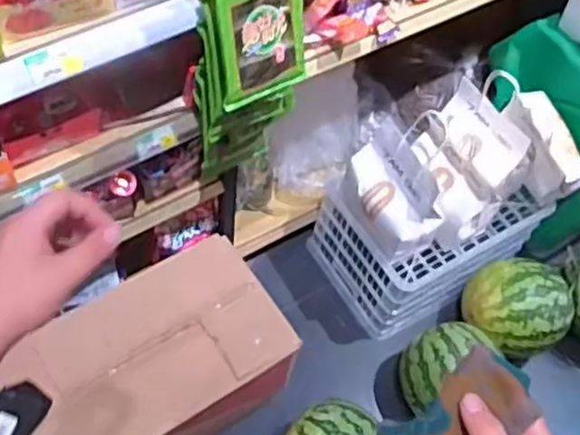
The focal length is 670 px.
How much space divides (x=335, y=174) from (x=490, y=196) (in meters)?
0.43

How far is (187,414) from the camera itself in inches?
53.52

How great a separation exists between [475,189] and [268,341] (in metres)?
0.58

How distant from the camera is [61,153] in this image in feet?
3.54

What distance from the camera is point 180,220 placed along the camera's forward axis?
157.3cm

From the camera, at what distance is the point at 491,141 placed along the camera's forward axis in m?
1.60

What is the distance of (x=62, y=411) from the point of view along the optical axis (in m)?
1.34

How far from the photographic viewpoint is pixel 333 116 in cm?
174.6

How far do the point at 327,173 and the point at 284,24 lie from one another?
0.87 meters

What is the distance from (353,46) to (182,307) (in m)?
0.68

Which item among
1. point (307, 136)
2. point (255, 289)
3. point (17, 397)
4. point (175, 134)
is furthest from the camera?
point (307, 136)

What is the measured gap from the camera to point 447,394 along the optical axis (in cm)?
48.7

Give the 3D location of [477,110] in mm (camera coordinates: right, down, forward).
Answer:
(441, -253, 1601)

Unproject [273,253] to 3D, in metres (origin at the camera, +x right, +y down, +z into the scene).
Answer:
(-0.050, 0.106, 1.937)

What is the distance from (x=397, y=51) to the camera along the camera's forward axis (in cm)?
182.2

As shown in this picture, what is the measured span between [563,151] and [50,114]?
44.22 inches

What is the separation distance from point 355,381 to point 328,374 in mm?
79

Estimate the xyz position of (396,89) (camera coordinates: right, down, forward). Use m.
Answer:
(0.293, -0.354, 1.867)

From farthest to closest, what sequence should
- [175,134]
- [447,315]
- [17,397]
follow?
[447,315] > [175,134] > [17,397]

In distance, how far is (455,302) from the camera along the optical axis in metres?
1.91

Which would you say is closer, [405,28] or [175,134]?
[175,134]

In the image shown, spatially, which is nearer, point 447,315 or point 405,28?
point 405,28

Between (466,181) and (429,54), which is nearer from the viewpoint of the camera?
(466,181)
